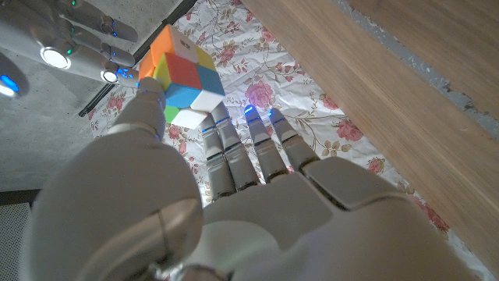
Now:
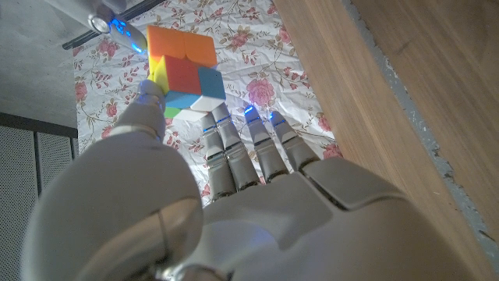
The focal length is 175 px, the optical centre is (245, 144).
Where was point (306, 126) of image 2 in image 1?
[312, 112]
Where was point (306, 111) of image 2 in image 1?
[308, 97]
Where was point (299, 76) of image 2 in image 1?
[292, 66]
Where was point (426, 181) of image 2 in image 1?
[448, 121]
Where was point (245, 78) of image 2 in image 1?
[242, 86]
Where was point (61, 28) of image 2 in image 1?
[74, 100]
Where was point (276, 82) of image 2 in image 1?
[271, 80]
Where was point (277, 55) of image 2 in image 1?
[265, 55]
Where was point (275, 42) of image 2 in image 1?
[260, 44]
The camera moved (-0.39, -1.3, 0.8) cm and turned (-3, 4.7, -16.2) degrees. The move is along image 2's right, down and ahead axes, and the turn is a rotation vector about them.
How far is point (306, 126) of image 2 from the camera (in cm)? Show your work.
In image 1: (312, 112)
Lens distortion: small
With the camera's turn undone = (312, 112) rotated by (3, -4.7, 16.2) degrees = (304, 121)
Shift in y = 121 - 126 = -5 px, too small to triangulate
Depth by eye ~ 49.5 cm
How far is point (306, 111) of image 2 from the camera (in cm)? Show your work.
In image 1: (308, 97)
Lens distortion: small
With the camera's turn undone = (308, 97) rotated by (3, -4.7, 16.2) degrees = (305, 106)
Shift in y = 106 - 111 = -5 px, too small to triangulate
Depth by eye ~ 49.6 cm
